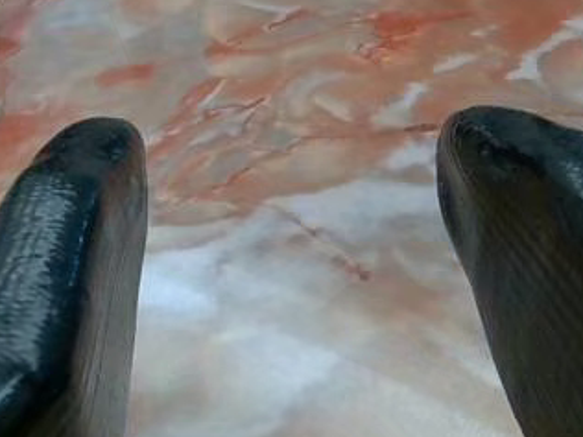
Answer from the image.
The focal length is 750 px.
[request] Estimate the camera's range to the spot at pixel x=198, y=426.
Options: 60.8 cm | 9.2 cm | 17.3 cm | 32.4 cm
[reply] 17.3 cm
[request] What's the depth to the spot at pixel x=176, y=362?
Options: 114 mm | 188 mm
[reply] 188 mm
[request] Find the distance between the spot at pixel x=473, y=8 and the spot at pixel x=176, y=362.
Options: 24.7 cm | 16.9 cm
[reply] 24.7 cm
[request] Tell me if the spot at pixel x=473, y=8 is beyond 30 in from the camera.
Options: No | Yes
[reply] No
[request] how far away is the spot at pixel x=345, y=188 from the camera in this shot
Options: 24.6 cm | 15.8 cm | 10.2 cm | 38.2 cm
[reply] 24.6 cm
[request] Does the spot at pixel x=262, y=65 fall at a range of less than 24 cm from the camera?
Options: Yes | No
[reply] No
